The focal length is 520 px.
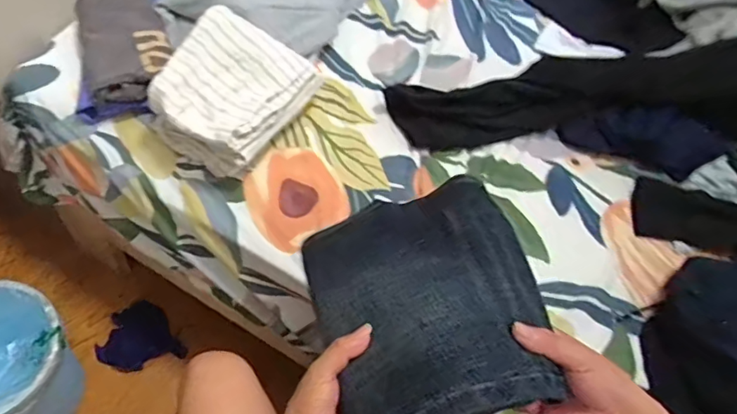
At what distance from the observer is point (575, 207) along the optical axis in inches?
30.90

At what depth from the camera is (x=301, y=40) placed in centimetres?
83.2

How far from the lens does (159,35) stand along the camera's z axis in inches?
30.20

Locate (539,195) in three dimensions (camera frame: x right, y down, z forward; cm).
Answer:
(23.1, -1.6, 78.2)

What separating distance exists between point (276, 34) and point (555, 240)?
1.661ft

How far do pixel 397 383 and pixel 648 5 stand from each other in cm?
79.1

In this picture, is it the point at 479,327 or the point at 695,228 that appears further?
the point at 695,228

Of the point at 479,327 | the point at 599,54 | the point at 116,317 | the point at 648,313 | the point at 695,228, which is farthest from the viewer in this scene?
the point at 116,317

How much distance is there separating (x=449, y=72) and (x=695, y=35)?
0.334 meters

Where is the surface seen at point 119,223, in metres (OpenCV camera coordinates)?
(-0.424, 0.028, 0.829)

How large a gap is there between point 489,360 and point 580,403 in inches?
3.59

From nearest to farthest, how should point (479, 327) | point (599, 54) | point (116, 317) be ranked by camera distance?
point (479, 327)
point (599, 54)
point (116, 317)

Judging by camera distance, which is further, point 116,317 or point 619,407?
point 116,317

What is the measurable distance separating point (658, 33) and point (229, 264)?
30.02 inches

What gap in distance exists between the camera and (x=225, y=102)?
0.673 m

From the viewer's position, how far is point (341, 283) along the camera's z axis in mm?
505

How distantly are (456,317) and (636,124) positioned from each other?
515 millimetres

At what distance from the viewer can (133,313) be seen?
1.042 meters

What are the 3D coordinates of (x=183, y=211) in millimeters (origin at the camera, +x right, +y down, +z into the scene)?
(-262, 6, 702)

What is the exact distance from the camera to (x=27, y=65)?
740 millimetres

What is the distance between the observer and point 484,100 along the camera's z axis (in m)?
0.838

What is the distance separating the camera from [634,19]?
955 millimetres

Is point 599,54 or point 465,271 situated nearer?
point 465,271
